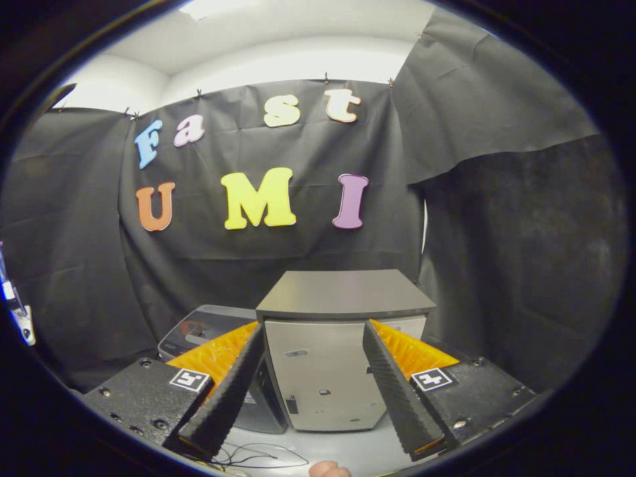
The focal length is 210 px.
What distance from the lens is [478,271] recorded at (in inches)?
17.84

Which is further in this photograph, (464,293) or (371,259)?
(371,259)

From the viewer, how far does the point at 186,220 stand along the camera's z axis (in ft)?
2.099

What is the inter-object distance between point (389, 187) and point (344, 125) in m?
0.297

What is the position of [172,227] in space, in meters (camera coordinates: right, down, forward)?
(-0.522, -0.047, 0.637)

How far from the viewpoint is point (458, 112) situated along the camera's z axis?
14.76 inches

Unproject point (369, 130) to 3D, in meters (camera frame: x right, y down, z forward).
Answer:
(0.184, -0.445, 0.656)

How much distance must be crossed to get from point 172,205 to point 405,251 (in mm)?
835

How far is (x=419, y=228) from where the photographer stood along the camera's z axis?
0.653m

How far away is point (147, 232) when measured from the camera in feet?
2.053

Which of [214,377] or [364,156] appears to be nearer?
[214,377]

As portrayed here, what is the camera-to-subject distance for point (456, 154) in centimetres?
42.8

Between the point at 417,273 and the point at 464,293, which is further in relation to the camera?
the point at 417,273

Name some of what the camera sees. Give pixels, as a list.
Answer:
- creased black cloth wall (521, 252)
- boxy silver-grey washing machine (335, 352)
- thin black wire (264, 456)

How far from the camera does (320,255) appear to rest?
0.671 m

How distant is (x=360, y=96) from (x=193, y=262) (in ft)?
3.108

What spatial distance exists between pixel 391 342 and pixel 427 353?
0.028m

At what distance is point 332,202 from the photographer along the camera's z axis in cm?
66.7
